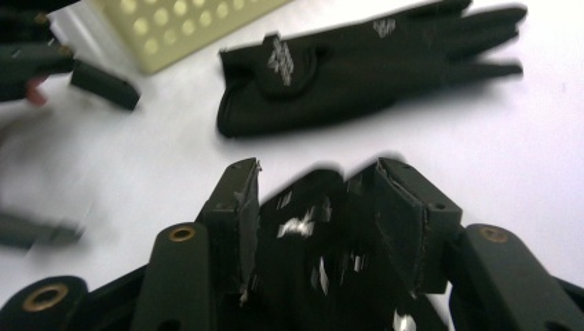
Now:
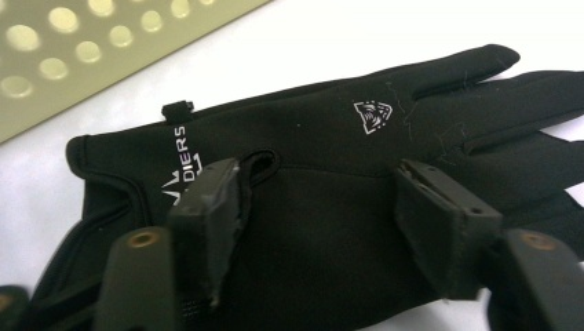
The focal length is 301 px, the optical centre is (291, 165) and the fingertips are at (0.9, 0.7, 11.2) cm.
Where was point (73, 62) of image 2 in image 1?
[214, 16]
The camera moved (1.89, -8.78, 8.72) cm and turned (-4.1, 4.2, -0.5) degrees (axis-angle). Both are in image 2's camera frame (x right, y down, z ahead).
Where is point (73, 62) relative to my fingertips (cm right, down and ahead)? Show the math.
Same point in image 1: (214, 16)
Lens distortion: small
With the camera's turn undone = (214, 16) rotated by (4.1, -4.2, 0.5) degrees = (188, -16)
Parallax in x = 188 - 73 = 115 px
Pixels from centre = 188 - 291 = -103 px
Depth = (focal length × move right - pixels from centre × move ahead) / parallax = (301 × 1.89 - (-103) × 8.72) / 115 = (568.89 - (-898.16)) / 115 = 1467.05 / 115 = 12.8 cm
Right of the camera = (x - centre x) × depth / focal length = (73 - 291) × 12.8 / 301 = -9.3 cm
Down from the camera = (y - centre y) × depth / focal length = (62 - 165) × 12.8 / 301 = -4.4 cm
From the fingertips = (right, down, depth) - fingertips = (-9.3, -4.4, 12.8) - (0.9, 0.7, 11.2) = (-10.2, -5.1, 1.6) cm
Would the fingertips close on that exact spot? no
